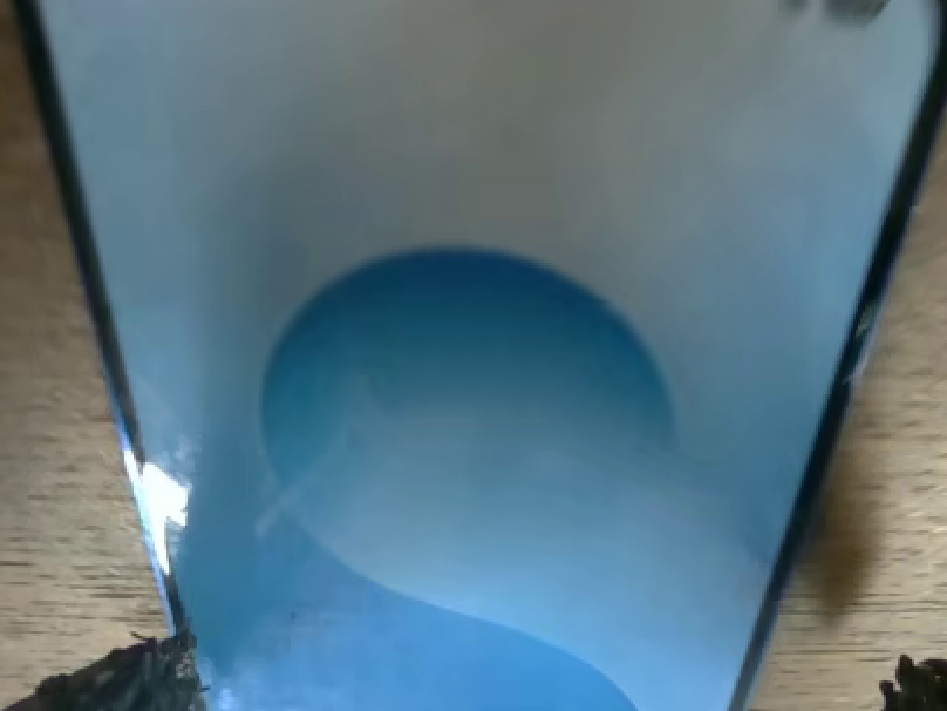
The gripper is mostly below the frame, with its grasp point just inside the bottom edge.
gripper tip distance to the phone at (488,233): 5.6 cm.
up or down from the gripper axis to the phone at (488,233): Up.
